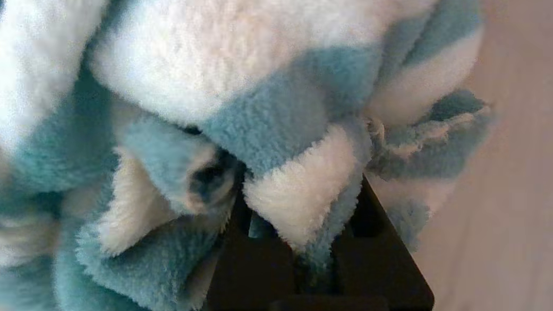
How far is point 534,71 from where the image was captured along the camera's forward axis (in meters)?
0.185

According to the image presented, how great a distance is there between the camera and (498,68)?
185mm

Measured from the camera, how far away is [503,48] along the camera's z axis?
187 mm

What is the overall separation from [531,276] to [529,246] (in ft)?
0.045

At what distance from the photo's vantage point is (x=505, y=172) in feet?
0.565

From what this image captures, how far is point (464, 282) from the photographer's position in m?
0.160

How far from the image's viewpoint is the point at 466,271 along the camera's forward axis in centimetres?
16.1

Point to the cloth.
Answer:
[207,113]

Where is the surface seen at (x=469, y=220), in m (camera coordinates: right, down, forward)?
(0.093, 0.032, 0.166)

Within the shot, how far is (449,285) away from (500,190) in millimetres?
55

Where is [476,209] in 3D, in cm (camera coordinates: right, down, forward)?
(9.8, 2.7, 16.8)

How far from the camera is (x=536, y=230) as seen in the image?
16.6 centimetres

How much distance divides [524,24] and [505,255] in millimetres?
128

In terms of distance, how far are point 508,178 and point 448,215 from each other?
0.124 feet

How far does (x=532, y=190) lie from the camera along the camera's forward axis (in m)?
0.171
